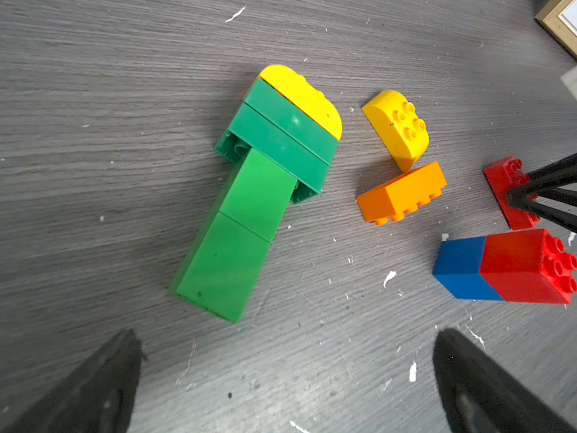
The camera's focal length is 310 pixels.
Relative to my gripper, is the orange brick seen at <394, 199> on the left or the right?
That's right.
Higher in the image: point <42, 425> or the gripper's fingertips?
The gripper's fingertips are higher in the image.
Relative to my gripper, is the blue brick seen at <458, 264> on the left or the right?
That's right.
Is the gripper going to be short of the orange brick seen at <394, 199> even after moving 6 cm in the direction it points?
Yes.
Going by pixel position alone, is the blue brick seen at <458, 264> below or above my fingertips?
In the image, the blue brick seen at <458, 264> is above the fingertips.
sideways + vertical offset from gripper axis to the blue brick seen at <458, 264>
Go 134 mm to the right and 74 mm down.
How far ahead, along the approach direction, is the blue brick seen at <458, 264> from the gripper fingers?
Still 117 mm.
